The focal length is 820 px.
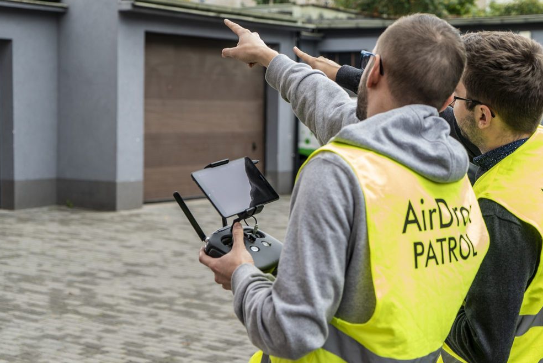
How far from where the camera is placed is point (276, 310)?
69.9 inches

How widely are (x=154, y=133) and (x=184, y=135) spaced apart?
0.76 metres

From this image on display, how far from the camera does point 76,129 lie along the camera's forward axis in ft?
47.2

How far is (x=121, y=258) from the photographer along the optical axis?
1025 centimetres

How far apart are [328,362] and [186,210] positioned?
597 millimetres

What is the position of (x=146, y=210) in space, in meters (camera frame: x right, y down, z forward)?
(-2.23, 0.51, 14.55)

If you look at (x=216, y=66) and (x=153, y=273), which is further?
(x=216, y=66)

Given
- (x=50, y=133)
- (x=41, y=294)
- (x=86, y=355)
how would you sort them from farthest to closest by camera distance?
1. (x=50, y=133)
2. (x=41, y=294)
3. (x=86, y=355)

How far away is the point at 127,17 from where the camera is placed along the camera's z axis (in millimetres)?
14068

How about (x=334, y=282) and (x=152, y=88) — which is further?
(x=152, y=88)

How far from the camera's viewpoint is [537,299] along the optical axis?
239 cm

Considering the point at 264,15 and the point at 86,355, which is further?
the point at 264,15

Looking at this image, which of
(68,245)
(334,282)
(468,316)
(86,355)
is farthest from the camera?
(68,245)

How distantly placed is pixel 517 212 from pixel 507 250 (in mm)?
108

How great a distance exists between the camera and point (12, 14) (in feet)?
44.6

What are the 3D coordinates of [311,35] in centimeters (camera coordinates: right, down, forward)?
(87, -317, 1773)

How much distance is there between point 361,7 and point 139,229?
2152 cm

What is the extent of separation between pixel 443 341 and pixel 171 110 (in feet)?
45.0

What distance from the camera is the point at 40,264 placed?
9613 mm

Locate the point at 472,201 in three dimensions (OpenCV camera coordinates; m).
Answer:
(0.51, 0.05, 2.10)

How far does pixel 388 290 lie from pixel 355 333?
123 mm

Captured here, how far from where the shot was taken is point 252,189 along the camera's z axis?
214cm

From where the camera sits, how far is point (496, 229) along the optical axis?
2271 millimetres
